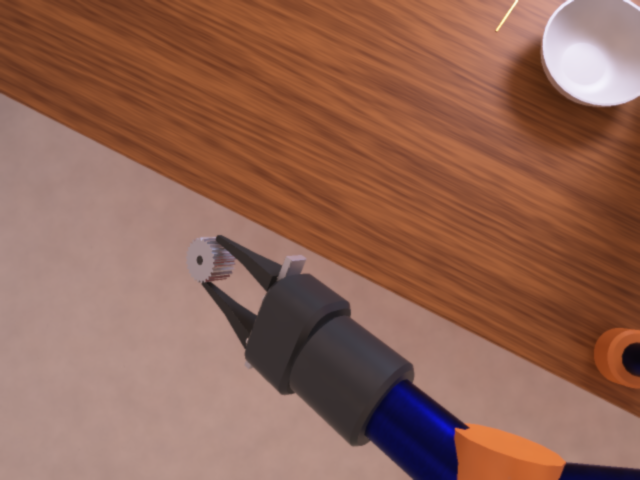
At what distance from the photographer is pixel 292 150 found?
60.2cm

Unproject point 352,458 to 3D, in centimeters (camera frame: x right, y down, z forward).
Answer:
(8.5, 57.3, 117.9)

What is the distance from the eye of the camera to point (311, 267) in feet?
4.040

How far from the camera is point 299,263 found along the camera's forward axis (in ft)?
0.992

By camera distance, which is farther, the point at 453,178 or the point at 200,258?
the point at 453,178

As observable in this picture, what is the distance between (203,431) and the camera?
1.183 meters

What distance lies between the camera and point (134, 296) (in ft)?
4.002

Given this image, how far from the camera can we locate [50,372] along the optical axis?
3.926ft

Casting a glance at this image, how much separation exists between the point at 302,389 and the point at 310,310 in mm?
46

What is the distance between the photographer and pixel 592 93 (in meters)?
0.607

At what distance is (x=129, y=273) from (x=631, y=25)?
118.6cm

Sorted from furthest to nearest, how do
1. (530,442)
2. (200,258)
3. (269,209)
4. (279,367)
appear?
(269,209)
(200,258)
(279,367)
(530,442)

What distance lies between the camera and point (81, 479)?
1.168 m

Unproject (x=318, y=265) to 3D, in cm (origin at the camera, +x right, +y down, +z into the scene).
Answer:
(-0.4, 7.0, 123.2)

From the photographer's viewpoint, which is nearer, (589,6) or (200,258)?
(200,258)

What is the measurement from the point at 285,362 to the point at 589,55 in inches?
24.09

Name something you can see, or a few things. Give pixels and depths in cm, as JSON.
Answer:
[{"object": "bowl", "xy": [594, 51], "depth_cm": 61.6}]

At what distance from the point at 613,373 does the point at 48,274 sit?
129.0cm
